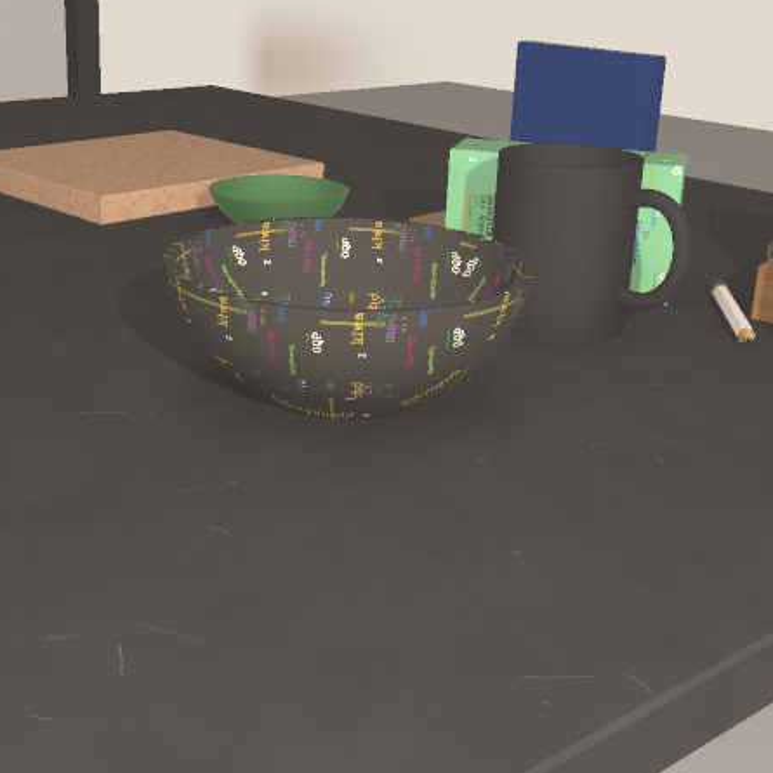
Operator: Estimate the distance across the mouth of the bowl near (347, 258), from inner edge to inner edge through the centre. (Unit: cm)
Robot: 16.8
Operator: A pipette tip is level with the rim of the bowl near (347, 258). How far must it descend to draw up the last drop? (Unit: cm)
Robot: 6.1
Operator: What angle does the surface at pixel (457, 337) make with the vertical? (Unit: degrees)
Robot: 19
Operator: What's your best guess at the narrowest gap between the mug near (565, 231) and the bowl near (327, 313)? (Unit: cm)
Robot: 4.6
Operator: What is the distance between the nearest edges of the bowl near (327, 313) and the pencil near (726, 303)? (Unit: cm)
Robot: 15.7
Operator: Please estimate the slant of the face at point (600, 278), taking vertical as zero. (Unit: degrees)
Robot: 0
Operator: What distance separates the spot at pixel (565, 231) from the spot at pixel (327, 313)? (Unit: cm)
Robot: 21.3
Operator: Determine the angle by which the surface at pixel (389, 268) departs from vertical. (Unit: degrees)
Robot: 27
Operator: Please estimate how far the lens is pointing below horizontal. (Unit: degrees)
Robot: 20
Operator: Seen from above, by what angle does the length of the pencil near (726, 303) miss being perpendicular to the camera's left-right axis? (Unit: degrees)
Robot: 4
